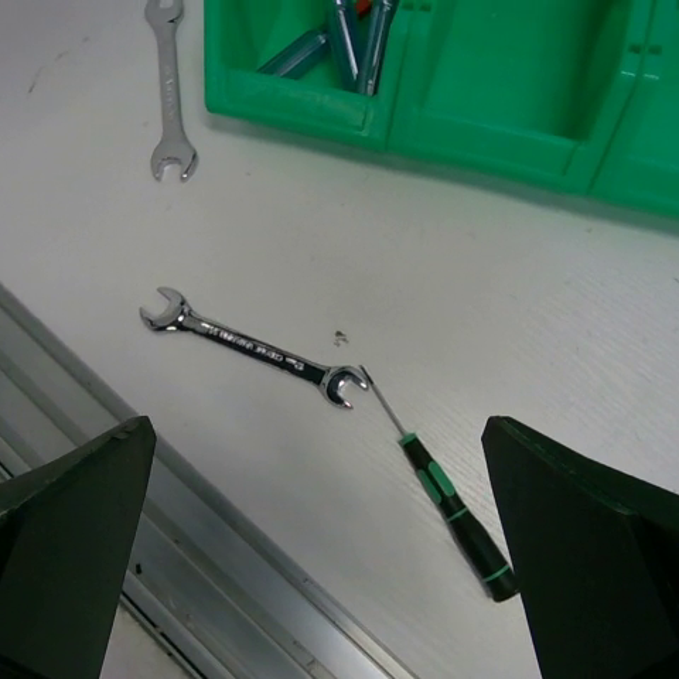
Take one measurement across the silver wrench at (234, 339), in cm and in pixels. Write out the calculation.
Physical size ≈ 12.2 cm
Edge pixels: (165, 311), (346, 385)
Size in pixels = √((346 - 165)² + (385 - 311)²) = 196 px
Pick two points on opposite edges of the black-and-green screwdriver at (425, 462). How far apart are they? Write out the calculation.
Physical size ≈ 14.2 cm
Edge pixels: (367, 371), (510, 596)
Size in pixels = √((510 - 367)² + (596 - 371)²) = 267 px
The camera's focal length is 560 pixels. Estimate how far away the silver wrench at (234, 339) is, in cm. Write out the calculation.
Depth = focal length × physical size / size in pixels = 560 × 12.2 / 196 = 34.9 cm
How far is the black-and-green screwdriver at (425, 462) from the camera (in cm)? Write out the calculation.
Depth = focal length × physical size / size in pixels = 560 × 14.2 / 267 = 29.8 cm
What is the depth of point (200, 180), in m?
0.372
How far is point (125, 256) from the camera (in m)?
0.362
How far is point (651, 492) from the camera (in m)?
0.091
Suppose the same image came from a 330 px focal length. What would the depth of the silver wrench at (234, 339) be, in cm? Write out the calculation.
Depth = focal length × physical size / size in pixels = 330 × 12.2 / 196 = 20.5 cm
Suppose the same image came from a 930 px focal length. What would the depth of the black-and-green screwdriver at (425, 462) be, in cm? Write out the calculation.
Depth = focal length × physical size / size in pixels = 930 × 14.2 / 267 = 49.5 cm
